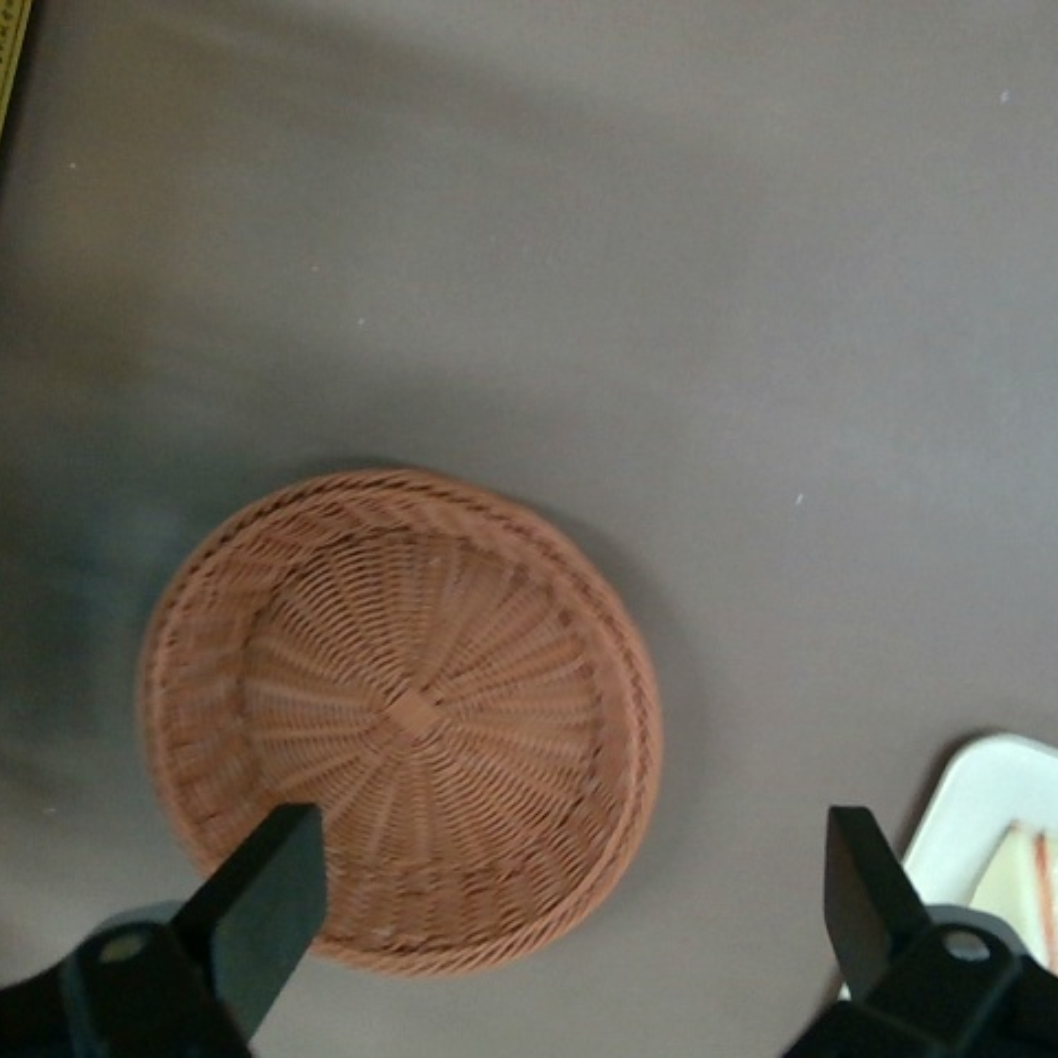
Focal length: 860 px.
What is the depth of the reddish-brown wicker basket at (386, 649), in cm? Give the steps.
Actual span ≈ 28.9 cm
Edges: (186, 565), (623, 870)
Span in pixels = sqrt((623 - 186)^2 + (870 - 565)^2) = 533 px
Distance = focal length * actual span / span in pixels = 860 * 28.9 / 533 = 46.6 cm
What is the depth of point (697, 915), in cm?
53.5
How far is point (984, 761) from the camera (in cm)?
50.3
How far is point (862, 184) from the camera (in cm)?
45.3
